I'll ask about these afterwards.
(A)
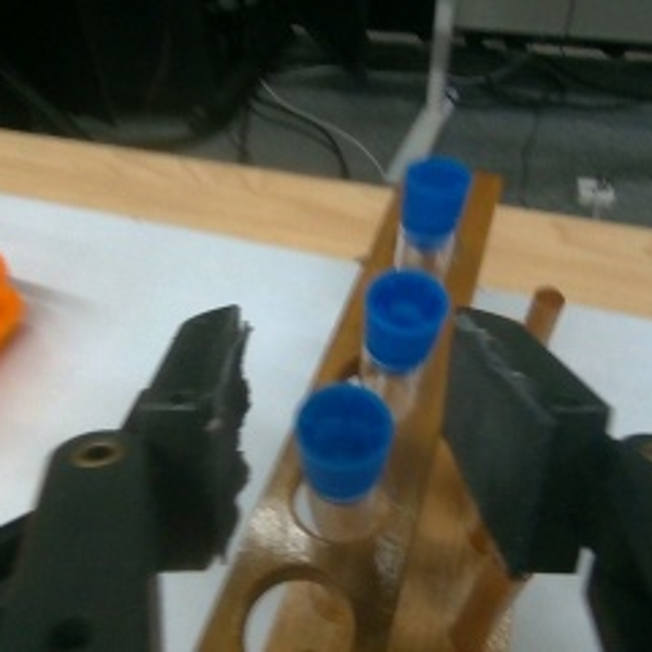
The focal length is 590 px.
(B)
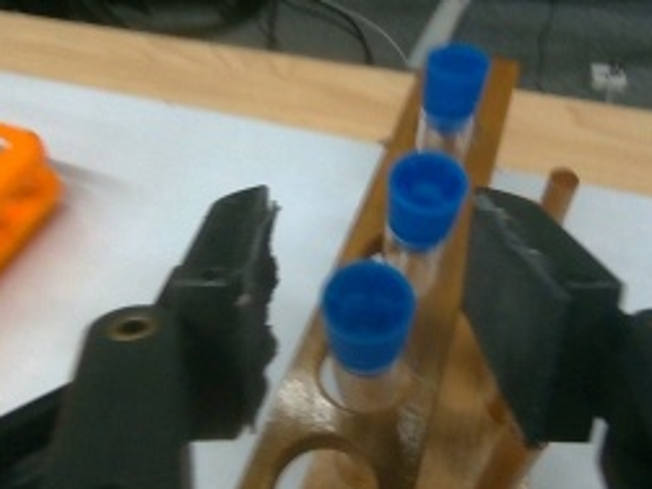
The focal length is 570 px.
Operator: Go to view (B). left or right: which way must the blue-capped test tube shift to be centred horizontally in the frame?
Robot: left
